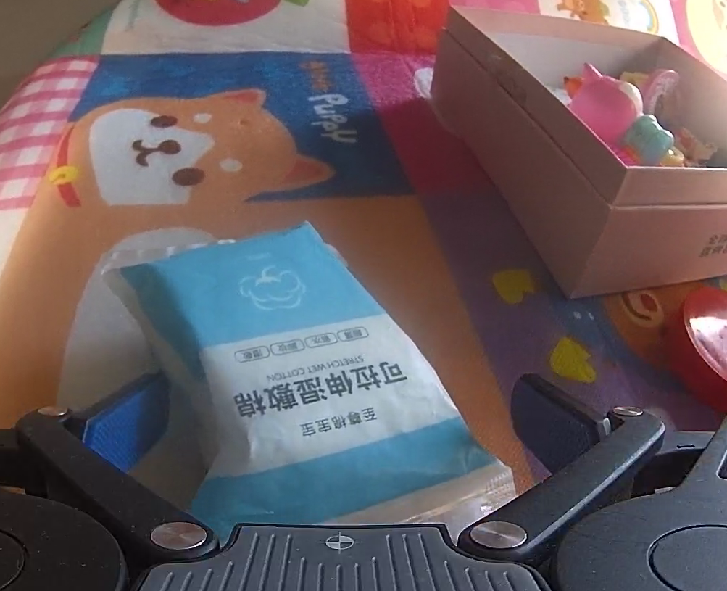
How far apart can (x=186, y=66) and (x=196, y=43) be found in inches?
1.22

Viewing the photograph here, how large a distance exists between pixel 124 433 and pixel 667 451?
0.112m

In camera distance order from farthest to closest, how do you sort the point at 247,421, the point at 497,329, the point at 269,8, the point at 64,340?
the point at 269,8
the point at 497,329
the point at 64,340
the point at 247,421

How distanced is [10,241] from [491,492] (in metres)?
0.229

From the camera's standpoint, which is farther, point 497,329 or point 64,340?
point 497,329

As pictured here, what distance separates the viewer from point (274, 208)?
0.842ft

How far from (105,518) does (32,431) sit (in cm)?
2.8

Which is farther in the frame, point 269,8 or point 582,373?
point 269,8

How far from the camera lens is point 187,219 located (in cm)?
24.4

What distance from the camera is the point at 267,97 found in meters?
0.338

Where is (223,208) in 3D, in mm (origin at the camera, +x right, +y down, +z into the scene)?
(-67, -41, 252)

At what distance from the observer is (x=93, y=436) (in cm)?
9.7

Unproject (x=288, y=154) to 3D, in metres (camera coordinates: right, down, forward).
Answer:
(-0.041, -0.078, 0.292)

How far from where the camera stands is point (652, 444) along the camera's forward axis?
0.085 m

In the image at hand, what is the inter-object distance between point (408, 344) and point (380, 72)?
29.2 cm

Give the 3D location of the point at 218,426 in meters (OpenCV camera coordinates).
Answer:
(-0.034, 0.032, 0.125)

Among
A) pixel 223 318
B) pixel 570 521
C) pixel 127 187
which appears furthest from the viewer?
pixel 127 187

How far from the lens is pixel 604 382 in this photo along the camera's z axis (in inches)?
7.92

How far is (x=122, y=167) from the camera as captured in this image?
10.44 inches

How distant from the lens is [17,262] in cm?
20.8

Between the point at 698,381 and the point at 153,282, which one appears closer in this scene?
the point at 153,282

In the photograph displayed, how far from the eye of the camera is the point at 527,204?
255 mm

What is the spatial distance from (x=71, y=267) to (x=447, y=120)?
0.785ft
